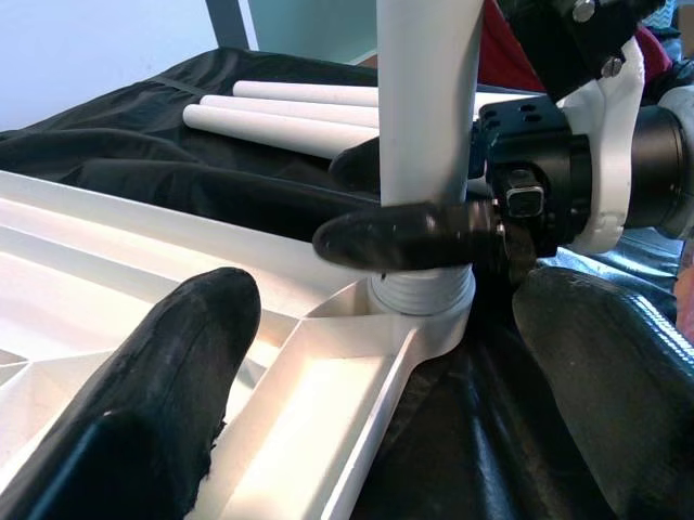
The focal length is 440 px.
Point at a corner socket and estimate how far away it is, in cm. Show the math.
Location: (423, 298)
Edge pixels: (371, 298), (473, 288)
Span in pixels = sqrt((473 - 371)^2 + (298 - 288)^2) = 102 px
True span: about 5.1 cm
Depth = focal length * true span / span in pixels = 440 * 5.1 / 102 = 22.0 cm
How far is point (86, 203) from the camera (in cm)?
29.7
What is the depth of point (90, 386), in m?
0.061
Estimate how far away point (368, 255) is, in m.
0.181
